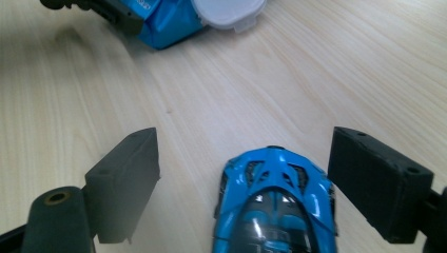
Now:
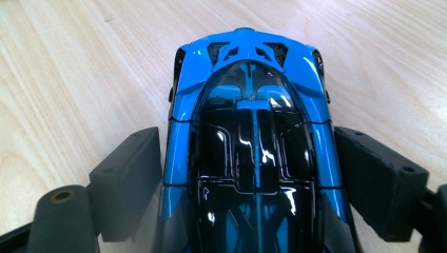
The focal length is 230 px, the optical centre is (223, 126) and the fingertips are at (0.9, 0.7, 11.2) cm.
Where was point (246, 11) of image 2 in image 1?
[280, 111]
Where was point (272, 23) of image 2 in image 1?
[301, 127]
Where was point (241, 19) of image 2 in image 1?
[275, 120]
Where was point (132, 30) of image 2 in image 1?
[187, 122]
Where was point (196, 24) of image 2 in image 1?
[238, 122]
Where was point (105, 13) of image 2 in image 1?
[167, 104]
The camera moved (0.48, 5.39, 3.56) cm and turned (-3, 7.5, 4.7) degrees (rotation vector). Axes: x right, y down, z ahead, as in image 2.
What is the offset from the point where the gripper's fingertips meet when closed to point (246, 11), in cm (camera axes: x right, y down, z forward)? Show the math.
Same point in image 1: (280, 111)
Lens distortion: small
Corrected for the turn = (280, 111) rotated by (3, -7.5, -4.7) degrees = (247, 96)
Disparity in y = 96 - 11 = 85 px
Pixels from centre = 96 - 126 = -30 px
Depth = (focal length * move down - pixels from centre * move ahead) / disparity = (230 * 5.39 - (-30) * 3.56) / 85 = (1239.7 - (-106.8)) / 85 = 1346.5 / 85 = 15.8 cm
Right of the camera = (x - centre x) * depth / focal length = (246 - 223) * 15.8 / 230 = 1.6 cm
Down from the camera = (y - centre y) * depth / focal length = (11 - 126) * 15.8 / 230 = -7.9 cm
From the fingertips = (right, down, depth) - fingertips = (1.6, -7.9, 15.8) - (0.9, 0.7, 11.2) = (0.7, -8.6, 4.6) cm
Between the fingers? no
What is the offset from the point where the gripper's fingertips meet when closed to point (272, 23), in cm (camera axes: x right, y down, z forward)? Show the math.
Same point in image 1: (301, 127)
Lens distortion: small
Corrected for the turn = (301, 127) rotated by (3, -7.5, -4.7) degrees = (268, 110)
Disparity in y = 110 - 23 = 87 px
Pixels from centre = 110 - 126 = -16 px
Depth = (focal length * move down - pixels from centre * move ahead) / disparity = (230 * 5.39 - (-16) * 3.56) / 87 = (1239.7 - (-56.96)) / 87 = 1296.66 / 87 = 14.9 cm
Right of the camera = (x - centre x) * depth / focal length = (272 - 223) * 14.9 / 230 = 3.2 cm
Down from the camera = (y - centre y) * depth / focal length = (23 - 126) * 14.9 / 230 = -6.7 cm
From the fingertips = (right, down, depth) - fingertips = (3.2, -6.7, 14.9) - (0.9, 0.7, 11.2) = (2.3, -7.4, 3.7) cm
Between the fingers? no
